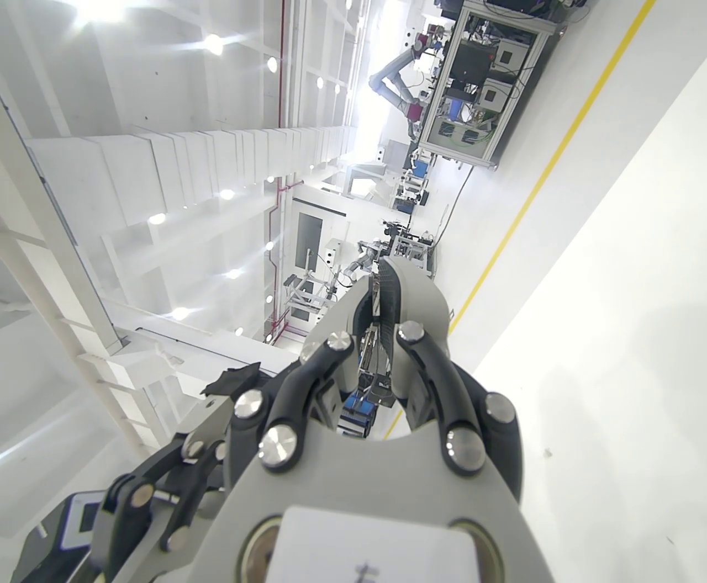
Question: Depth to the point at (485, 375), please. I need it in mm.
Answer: ~429 millimetres

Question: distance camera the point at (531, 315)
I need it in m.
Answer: ~0.359 metres

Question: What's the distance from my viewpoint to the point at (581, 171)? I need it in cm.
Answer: ~138.0 centimetres

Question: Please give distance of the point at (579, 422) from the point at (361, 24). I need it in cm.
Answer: ~1021.3 centimetres

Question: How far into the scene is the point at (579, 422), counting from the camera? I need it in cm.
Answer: ~24.2 centimetres

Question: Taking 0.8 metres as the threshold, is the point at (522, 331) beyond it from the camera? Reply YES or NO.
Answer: NO

